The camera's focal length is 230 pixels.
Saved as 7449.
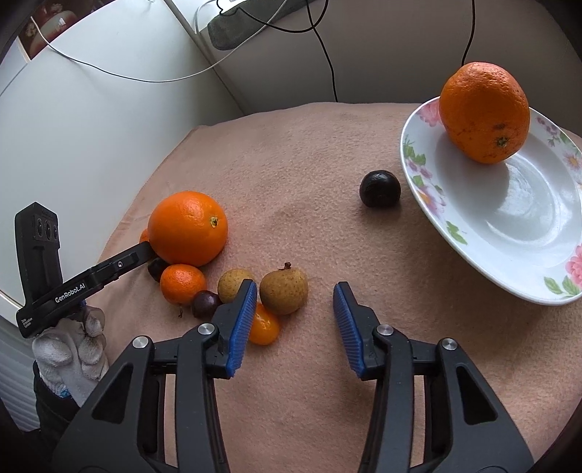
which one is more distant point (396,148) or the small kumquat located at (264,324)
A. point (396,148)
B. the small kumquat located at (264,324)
A
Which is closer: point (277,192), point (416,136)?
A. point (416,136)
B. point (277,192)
A
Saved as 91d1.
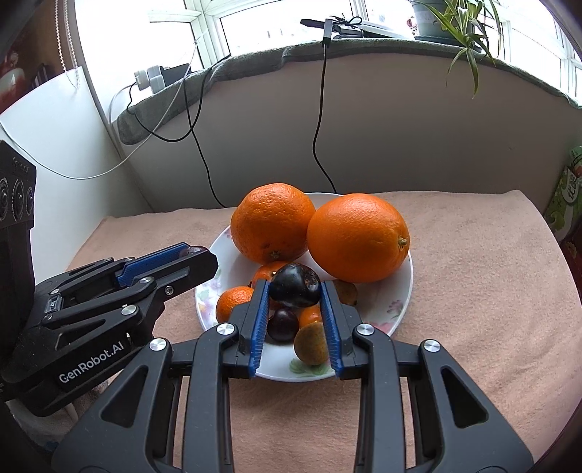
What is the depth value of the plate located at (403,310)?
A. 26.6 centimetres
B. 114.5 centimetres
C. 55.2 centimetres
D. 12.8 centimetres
D
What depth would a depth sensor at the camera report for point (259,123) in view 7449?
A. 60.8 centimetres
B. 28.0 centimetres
B
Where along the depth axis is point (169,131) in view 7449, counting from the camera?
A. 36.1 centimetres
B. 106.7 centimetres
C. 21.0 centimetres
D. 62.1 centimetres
A
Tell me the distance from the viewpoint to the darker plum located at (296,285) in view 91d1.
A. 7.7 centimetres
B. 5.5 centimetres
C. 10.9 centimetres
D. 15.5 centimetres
C
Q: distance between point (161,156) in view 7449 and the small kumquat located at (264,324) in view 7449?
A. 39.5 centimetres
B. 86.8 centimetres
A
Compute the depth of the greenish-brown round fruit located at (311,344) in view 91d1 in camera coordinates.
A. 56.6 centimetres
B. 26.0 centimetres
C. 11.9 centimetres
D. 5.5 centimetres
C
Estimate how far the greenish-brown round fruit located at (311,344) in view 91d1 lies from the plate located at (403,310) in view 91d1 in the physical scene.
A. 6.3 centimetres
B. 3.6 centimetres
A
